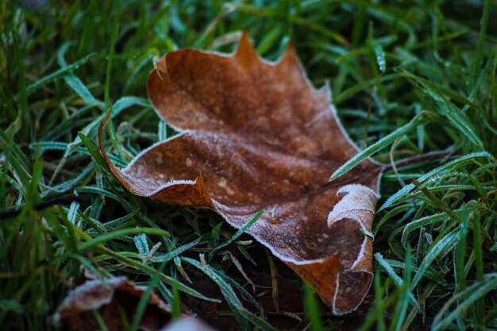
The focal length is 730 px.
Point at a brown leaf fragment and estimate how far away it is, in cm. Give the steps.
Pixel: (263, 162)
Edge pixels: (159, 62), (371, 267)
Size in the image = sqrt((371 - 159)^2 + (267 - 62)^2) = 295 px
Physical size ≈ 11.0 cm
Depth = focal length * physical size / size in the image = 730 * 11.0 / 295 = 27.2 cm
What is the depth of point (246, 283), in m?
0.252
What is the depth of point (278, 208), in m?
0.265
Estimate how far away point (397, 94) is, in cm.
34.0
